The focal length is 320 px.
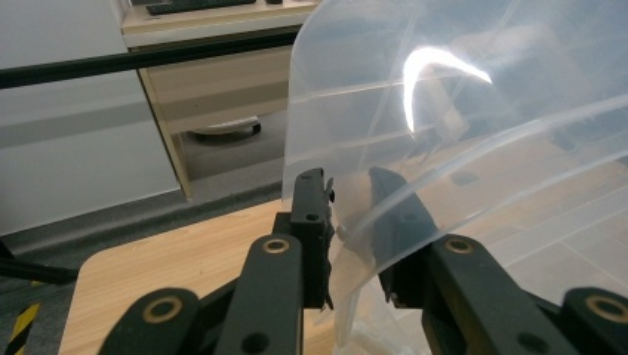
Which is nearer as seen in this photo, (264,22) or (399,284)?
(399,284)

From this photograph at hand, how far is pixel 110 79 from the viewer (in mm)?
1113

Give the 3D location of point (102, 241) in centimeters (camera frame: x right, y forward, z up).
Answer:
(-84.1, 126.7, -26.0)

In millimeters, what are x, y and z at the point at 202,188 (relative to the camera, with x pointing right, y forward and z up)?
(-534, 1525, -57)

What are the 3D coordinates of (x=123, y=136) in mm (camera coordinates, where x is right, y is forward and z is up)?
(-731, 1223, 152)

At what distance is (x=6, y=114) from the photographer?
41.27 inches

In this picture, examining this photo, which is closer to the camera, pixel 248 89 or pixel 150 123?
pixel 150 123

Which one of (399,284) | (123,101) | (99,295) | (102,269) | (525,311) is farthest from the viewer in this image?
(123,101)

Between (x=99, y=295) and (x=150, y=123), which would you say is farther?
(x=150, y=123)

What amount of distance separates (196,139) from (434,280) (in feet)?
6.60

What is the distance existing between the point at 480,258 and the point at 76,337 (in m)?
0.40

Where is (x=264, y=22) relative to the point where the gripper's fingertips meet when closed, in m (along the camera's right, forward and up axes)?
(-0.199, 1.095, 0.582)

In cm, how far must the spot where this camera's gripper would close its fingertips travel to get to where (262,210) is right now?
36.9

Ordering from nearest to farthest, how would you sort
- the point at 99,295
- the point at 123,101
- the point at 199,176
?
the point at 99,295, the point at 123,101, the point at 199,176

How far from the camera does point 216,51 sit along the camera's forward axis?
3.013 ft

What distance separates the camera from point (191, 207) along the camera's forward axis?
1.41 m

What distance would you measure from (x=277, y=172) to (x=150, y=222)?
23.87 inches

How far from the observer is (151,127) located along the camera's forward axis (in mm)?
1246

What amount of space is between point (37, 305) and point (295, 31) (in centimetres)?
120.3

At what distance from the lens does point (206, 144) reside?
1.88 meters

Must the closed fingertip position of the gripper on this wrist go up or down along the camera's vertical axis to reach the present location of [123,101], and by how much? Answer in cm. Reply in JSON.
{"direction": "up", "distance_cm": 27.6}

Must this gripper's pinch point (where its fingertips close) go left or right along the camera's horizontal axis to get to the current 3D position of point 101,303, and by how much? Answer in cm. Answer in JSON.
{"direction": "left", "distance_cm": 24.5}

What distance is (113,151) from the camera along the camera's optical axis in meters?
1.23

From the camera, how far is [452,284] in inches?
2.45

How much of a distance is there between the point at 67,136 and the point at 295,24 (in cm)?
93.8

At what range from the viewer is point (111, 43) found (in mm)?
1068

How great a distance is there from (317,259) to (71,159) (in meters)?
1.44
